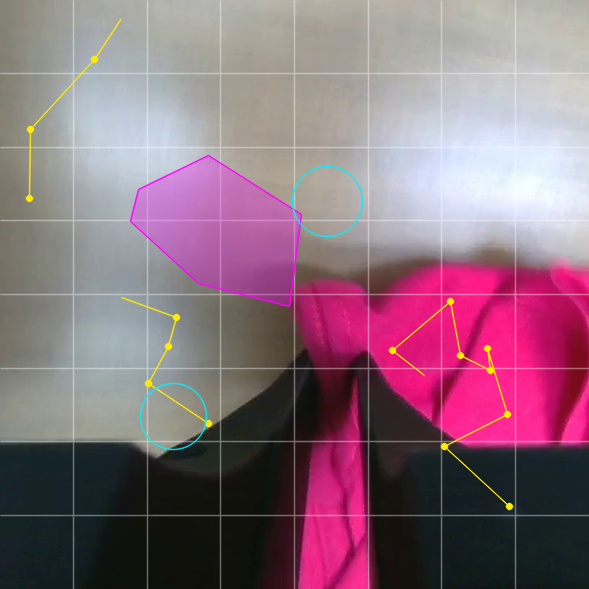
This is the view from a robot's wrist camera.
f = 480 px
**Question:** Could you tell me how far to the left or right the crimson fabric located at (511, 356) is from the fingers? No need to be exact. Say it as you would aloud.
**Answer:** Right by two inches.

